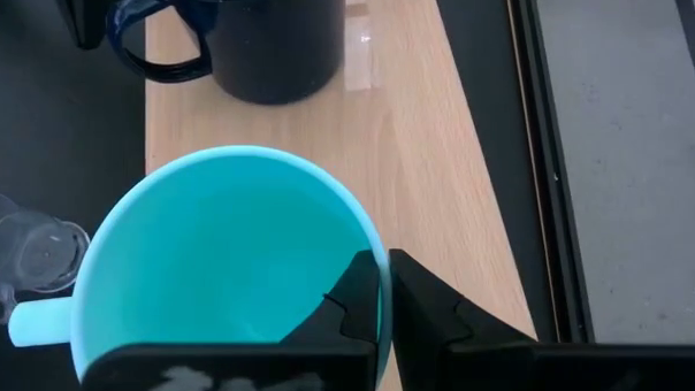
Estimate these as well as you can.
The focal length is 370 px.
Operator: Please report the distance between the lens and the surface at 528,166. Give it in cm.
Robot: 37.2 cm
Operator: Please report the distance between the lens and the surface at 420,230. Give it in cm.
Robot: 20.4 cm
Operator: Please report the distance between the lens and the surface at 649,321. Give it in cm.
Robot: 105.0 cm
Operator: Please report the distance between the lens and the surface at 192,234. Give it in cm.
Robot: 13.1 cm
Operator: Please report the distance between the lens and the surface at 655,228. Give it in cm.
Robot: 115.5 cm
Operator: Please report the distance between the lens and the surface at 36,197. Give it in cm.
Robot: 37.1 cm
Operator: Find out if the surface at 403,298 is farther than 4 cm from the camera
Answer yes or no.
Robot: Yes
